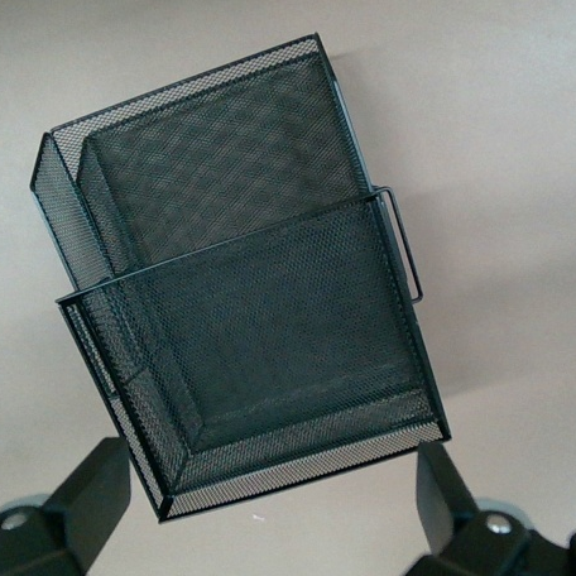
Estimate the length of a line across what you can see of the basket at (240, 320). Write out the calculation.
Real span ≈ 36.1 cm
Edge pixels: (167, 87), (307, 478)
Span in pixels = sqrt((307 - 167)^2 + (478 - 87)^2) = 415 px
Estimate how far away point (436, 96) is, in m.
0.465
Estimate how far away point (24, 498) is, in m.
0.562
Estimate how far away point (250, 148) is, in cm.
47.7
